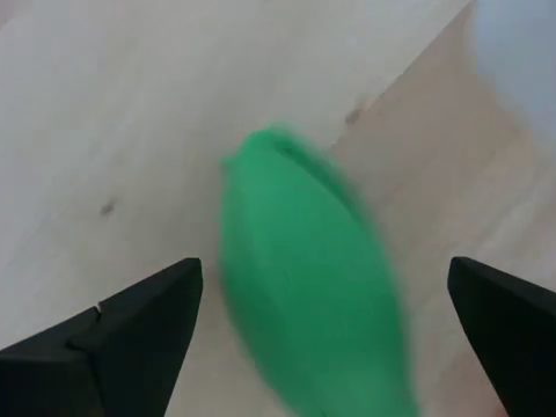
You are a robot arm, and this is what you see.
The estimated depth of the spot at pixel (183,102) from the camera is 0.120 m.
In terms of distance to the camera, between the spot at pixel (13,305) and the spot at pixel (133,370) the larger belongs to the spot at pixel (13,305).
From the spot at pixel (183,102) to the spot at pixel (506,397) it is 0.118 m.
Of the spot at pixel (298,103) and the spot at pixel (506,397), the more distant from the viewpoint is the spot at pixel (298,103).
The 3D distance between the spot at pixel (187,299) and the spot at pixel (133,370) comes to 0.026 m.
